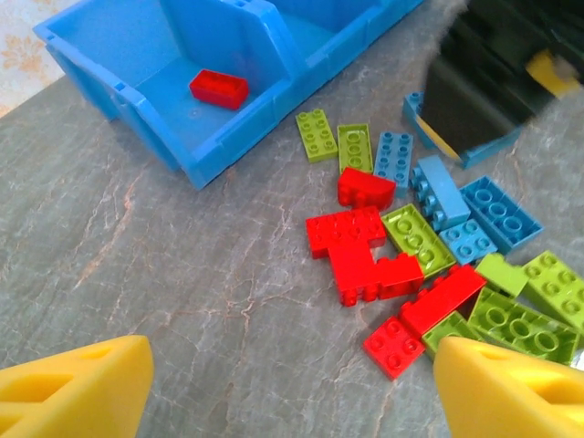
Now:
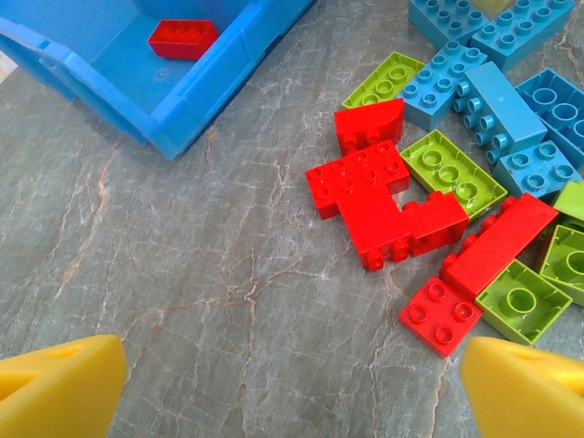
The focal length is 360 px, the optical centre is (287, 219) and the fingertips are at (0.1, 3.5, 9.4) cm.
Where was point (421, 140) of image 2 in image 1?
[398, 210]
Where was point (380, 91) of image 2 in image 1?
[372, 164]
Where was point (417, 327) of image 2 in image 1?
[375, 353]
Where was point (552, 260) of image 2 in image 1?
[478, 313]
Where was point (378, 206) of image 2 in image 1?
[359, 256]
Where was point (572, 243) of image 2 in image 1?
[492, 301]
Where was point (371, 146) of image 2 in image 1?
[360, 208]
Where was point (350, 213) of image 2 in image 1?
[337, 258]
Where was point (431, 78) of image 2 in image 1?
[403, 160]
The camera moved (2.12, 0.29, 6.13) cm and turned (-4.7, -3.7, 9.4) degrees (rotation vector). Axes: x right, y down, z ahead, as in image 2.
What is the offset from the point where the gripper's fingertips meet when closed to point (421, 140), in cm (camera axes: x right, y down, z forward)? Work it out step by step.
In image 1: (398, 210)
Lens distortion: small
Without the rotation = (398, 210) rotated by (4.7, 3.7, -9.4) degrees = (419, 159)
Parallax in y = 159 - 140 = 19 px
Pixels from centre = 159 - 219 = -60 px
Depth = (focal length * move down - pixels from centre * move ahead) / parallax = (360 * 0.29 - (-60) * 6.13) / 19 = (104.4 - (-367.8)) / 19 = 472.2 / 19 = 24.9 cm
Right of the camera = (x - centre x) * depth / focal length = (421 - 287) * 24.9 / 360 = 9.3 cm
Down from the camera = (y - centre y) * depth / focal length = (140 - 219) * 24.9 / 360 = -5.5 cm
Offset = (right, down, depth) - fingertips = (9.3, -5.5, 24.9) - (0.1, 3.5, 9.4) = (9.2, -9.0, 15.5) cm
Is that point where the fingertips would close? no
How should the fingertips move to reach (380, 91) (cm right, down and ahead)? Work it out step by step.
In image 1: (372, 164)
Lens distortion: small
Without the rotation = (372, 164) rotated by (4.7, 3.7, -9.4) degrees = (386, 117)
Parallax in y = 117 - 91 = 26 px
Pixels from centre = 117 - 219 = -102 px
Depth = (focal length * move down - pixels from centre * move ahead) / parallax = (360 * 0.29 - (-102) * 6.13) / 26 = (104.4 - (-625.26)) / 26 = 729.66 / 26 = 28.1 cm
Right of the camera = (x - centre x) * depth / focal length = (380 - 287) * 28.1 / 360 = 7.3 cm
Down from the camera = (y - centre y) * depth / focal length = (91 - 219) * 28.1 / 360 = -10.0 cm
Offset = (right, down, depth) - fingertips = (7.3, -10.0, 28.1) - (0.1, 3.5, 9.4) = (7.2, -13.5, 18.7) cm
Is that point where the fingertips would close? no
